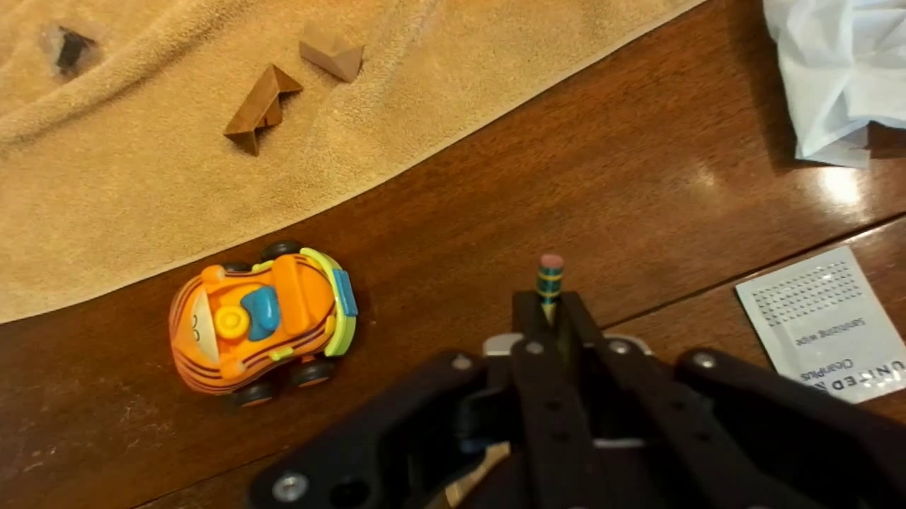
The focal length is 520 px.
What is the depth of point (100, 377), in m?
0.395
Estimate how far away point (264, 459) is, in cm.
35.6
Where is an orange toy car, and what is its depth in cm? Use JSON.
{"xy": [262, 322], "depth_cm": 30.5}
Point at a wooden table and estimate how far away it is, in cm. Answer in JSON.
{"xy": [439, 233], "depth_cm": 35.5}
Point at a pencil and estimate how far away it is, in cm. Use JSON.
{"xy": [549, 281], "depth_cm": 16.4}
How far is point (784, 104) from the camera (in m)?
0.312
